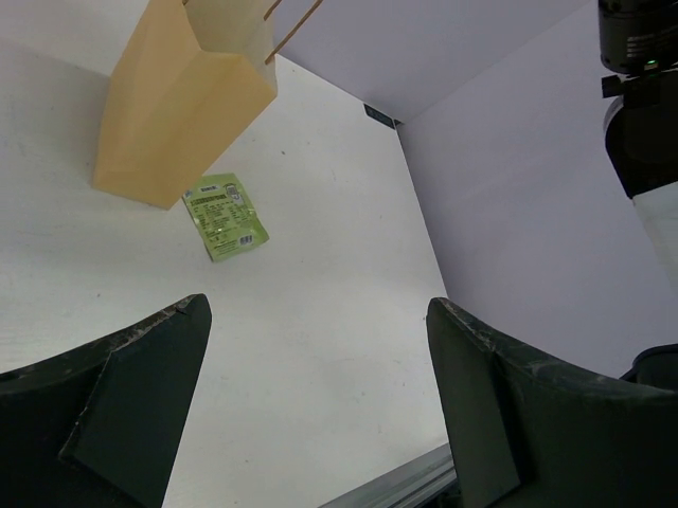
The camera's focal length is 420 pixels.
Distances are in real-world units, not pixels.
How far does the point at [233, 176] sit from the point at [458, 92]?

0.635m.

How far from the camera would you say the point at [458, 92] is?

0.943m.

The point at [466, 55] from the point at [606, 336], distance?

0.604m.

